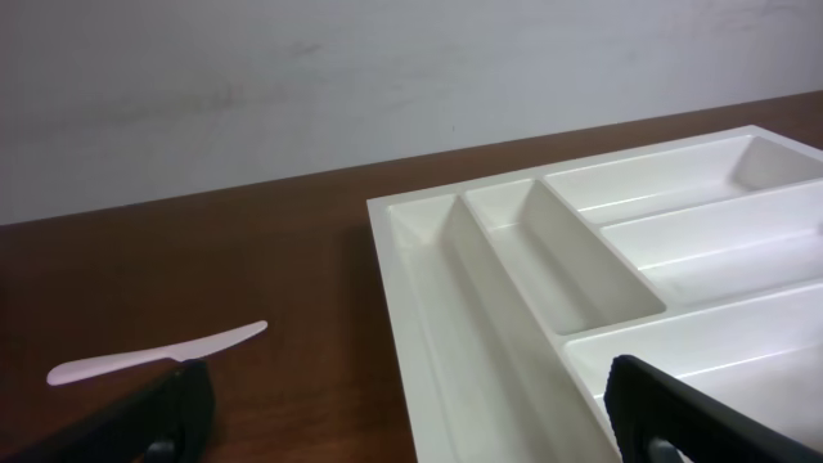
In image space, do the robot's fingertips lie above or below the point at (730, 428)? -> above
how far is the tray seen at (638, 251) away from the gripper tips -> roughly 32.5 centimetres
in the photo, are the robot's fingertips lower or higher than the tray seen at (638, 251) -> lower
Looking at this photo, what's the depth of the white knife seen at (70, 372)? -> roughly 33.8 centimetres
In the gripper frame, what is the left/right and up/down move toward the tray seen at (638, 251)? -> right 19.3 centimetres, then down 9.9 centimetres
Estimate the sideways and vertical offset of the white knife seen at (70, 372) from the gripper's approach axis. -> left 28.0 centimetres, then down 17.9 centimetres
